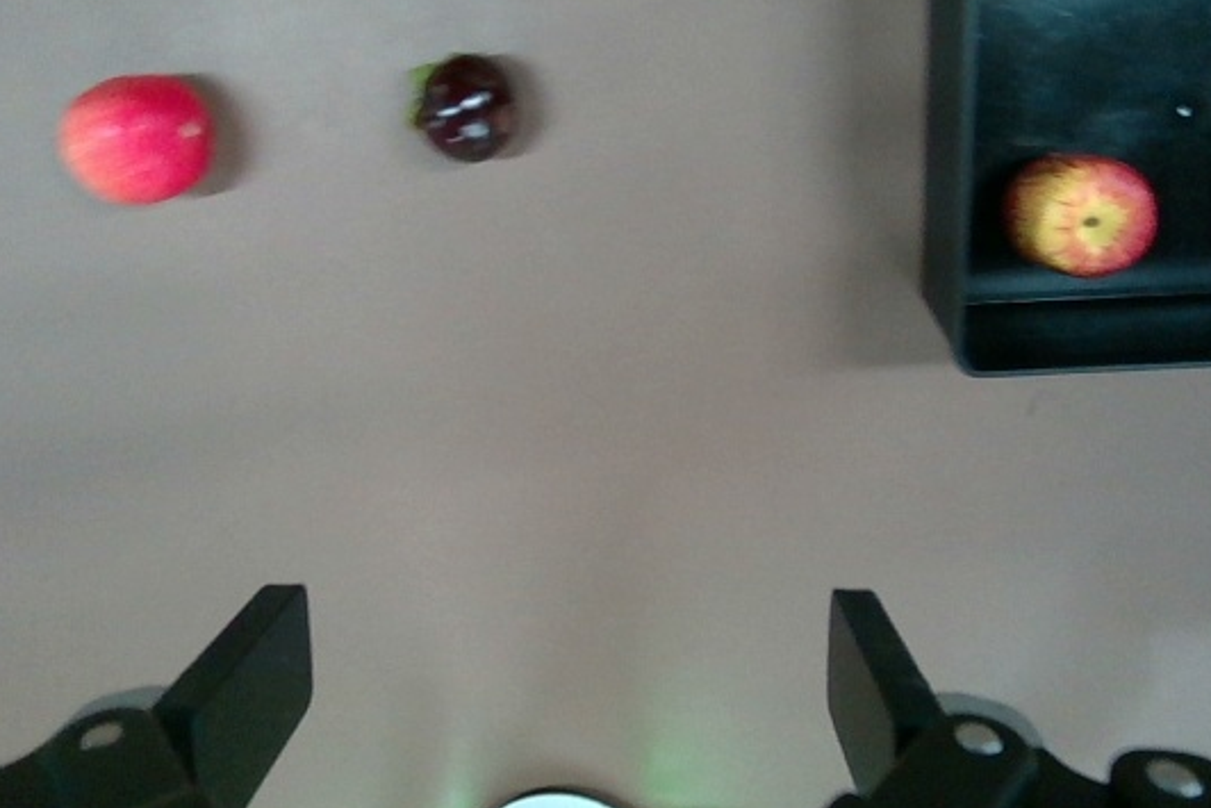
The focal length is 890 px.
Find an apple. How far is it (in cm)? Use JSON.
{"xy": [1080, 212], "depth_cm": 47.3}
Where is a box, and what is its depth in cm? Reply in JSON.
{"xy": [1096, 23], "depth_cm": 50.8}
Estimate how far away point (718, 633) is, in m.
0.64
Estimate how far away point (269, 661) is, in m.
0.14
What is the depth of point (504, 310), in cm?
57.9
